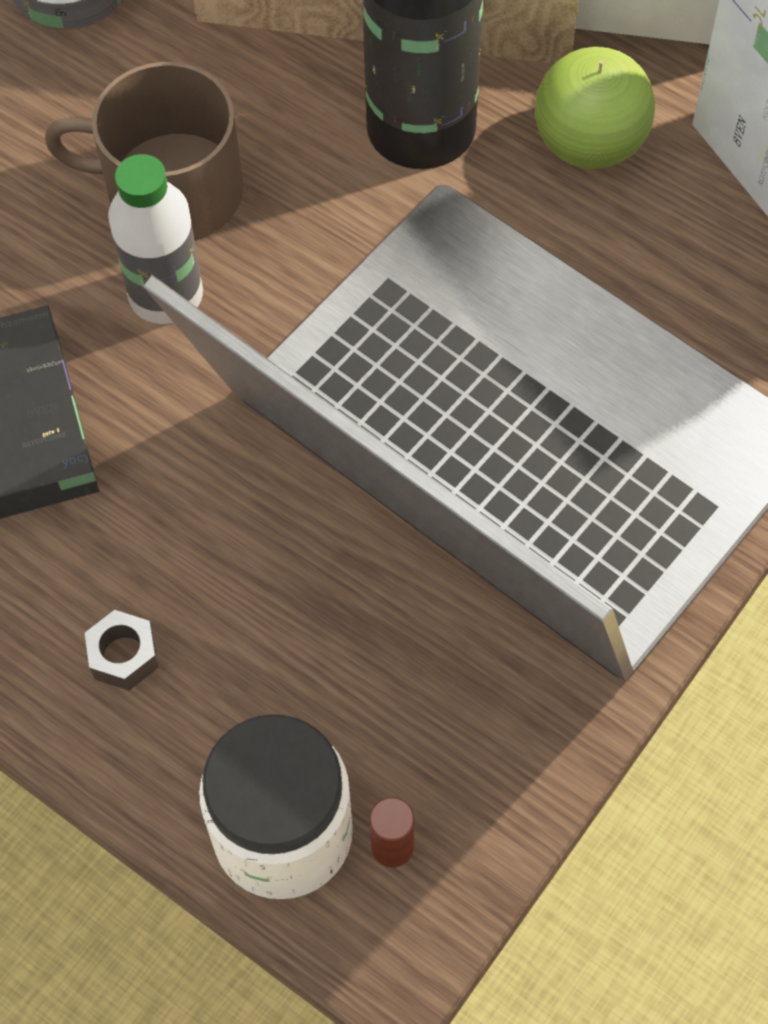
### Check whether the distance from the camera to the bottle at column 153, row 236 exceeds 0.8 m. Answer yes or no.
yes

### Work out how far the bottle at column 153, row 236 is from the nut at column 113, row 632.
0.24 m

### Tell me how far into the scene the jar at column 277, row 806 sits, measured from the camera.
0.97 m

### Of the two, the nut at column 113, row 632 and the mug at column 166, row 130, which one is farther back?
the mug

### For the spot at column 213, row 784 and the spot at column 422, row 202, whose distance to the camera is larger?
the spot at column 422, row 202

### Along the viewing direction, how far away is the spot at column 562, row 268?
1.22 m

